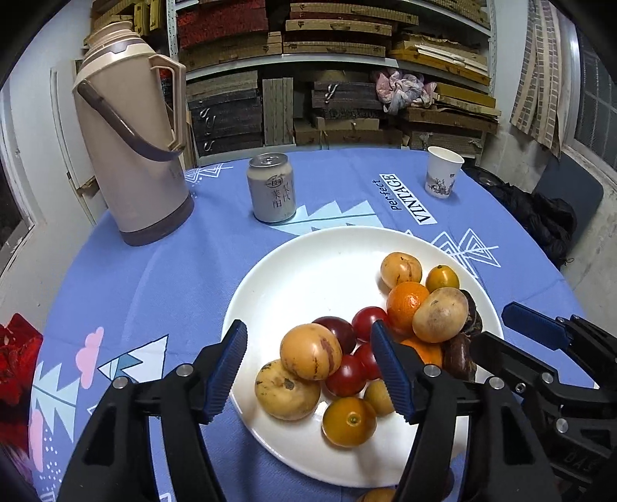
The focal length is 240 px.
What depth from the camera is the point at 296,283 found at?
245 mm

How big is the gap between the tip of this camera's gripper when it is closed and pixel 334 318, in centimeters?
5.5

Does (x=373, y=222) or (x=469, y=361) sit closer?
(x=469, y=361)

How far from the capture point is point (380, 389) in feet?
0.49

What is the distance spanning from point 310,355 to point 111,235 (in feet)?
1.51

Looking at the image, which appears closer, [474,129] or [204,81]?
[204,81]

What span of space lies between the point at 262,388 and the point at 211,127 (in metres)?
1.33

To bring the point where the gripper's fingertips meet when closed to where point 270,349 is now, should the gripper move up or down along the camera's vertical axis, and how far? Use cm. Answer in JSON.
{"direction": "down", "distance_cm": 4.1}

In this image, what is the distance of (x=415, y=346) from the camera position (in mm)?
150

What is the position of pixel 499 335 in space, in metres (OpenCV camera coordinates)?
(0.181, 0.069, 0.163)

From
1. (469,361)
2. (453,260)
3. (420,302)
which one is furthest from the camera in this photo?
(453,260)

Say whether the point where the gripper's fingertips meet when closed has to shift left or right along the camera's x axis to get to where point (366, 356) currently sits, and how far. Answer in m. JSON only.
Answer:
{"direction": "right", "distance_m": 0.043}

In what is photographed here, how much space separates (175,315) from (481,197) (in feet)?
1.89

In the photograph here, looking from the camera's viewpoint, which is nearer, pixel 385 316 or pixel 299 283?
pixel 385 316

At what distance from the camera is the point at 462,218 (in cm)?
34.5

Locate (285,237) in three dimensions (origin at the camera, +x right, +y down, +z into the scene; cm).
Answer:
(-3.2, -3.4, 32.0)

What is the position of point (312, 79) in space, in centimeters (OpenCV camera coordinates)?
(1.4, -97.2, 98.3)

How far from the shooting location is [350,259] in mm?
267

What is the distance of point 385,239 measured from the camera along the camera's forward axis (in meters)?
0.27

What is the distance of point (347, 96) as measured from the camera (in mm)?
1025

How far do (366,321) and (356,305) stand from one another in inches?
1.85

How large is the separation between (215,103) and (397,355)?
1.35 metres

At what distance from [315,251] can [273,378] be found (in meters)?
0.15

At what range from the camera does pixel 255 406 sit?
14.8 cm

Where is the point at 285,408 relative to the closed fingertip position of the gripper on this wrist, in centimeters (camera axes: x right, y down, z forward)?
(-1.5, 6.0, 0.3)

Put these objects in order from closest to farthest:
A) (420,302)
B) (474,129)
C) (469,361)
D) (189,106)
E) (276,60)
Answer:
(469,361)
(420,302)
(276,60)
(189,106)
(474,129)

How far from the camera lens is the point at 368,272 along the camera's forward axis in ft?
0.85
